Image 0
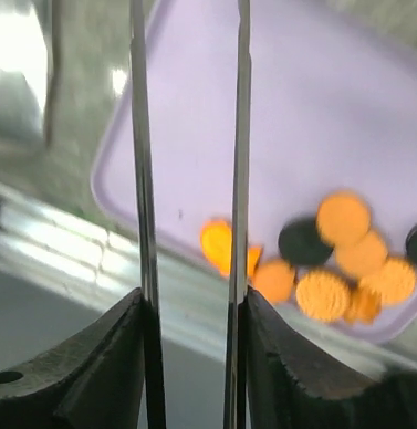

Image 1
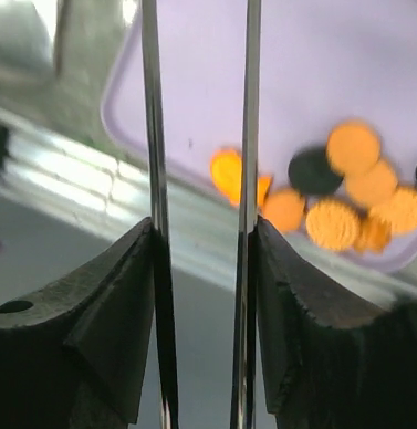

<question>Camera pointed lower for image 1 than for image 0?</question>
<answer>yes</answer>
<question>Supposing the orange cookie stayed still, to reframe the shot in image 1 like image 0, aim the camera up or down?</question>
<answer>up</answer>
